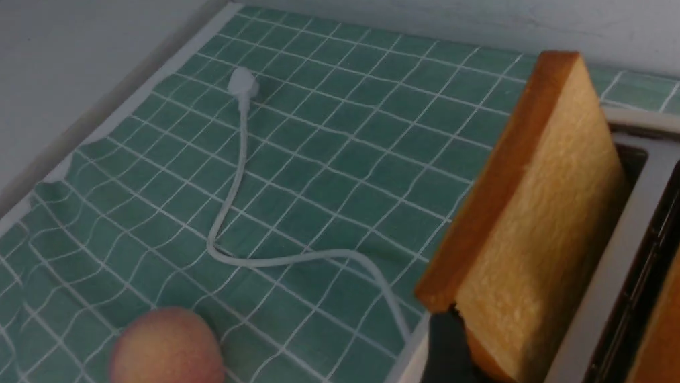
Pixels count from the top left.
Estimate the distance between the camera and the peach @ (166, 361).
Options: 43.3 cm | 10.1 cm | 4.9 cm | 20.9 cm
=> 43.3 cm
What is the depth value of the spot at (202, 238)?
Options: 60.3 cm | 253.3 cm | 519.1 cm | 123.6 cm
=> 60.3 cm
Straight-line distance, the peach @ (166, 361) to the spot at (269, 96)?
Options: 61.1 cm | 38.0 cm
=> 38.0 cm
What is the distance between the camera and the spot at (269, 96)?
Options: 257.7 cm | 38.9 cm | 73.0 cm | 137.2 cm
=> 73.0 cm
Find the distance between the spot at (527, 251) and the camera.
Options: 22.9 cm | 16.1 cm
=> 22.9 cm
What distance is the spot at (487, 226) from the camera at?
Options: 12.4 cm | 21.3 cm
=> 21.3 cm
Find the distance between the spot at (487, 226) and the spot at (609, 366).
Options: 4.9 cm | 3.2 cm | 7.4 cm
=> 7.4 cm
